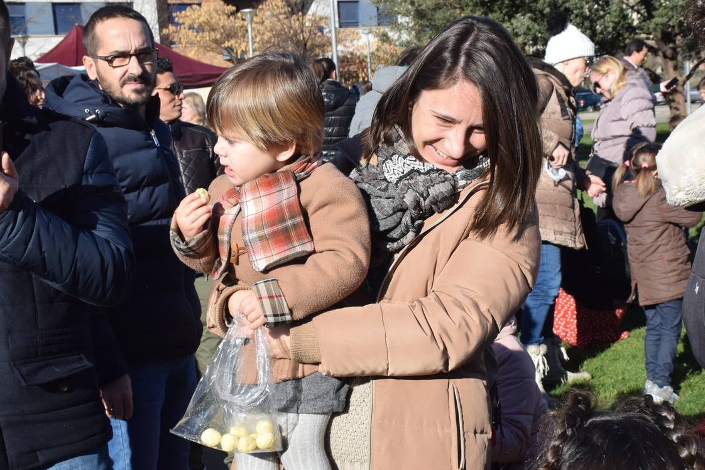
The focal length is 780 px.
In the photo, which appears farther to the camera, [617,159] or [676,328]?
[617,159]

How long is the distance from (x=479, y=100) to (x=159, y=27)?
33835 millimetres

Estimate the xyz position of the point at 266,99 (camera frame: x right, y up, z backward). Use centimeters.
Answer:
(-22, 35, -202)

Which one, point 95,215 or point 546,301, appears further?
point 546,301

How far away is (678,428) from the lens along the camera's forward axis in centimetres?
184

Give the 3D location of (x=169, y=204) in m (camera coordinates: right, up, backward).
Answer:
(-0.75, 0.12, -3.15)

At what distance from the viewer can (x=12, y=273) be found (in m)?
2.02

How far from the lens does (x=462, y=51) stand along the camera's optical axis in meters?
1.99

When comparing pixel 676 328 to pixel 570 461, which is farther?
pixel 676 328

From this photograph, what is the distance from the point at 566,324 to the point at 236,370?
515cm

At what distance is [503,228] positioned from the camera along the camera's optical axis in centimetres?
194

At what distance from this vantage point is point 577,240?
5412 millimetres

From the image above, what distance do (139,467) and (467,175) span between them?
1.85 m

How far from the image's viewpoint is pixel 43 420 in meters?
2.04

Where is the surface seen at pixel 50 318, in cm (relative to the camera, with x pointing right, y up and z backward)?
(-81, -22, -207)

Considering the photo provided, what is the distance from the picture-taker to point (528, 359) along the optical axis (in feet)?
8.73

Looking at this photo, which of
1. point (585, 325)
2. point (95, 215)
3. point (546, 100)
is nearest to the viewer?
point (95, 215)

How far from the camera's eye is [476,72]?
197cm

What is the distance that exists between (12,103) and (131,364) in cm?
123

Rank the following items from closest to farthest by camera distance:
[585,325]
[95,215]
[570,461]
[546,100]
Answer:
1. [570,461]
2. [95,215]
3. [546,100]
4. [585,325]

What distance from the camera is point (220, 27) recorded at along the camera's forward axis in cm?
2956

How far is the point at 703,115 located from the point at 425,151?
111 centimetres

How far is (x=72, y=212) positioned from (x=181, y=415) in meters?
1.48
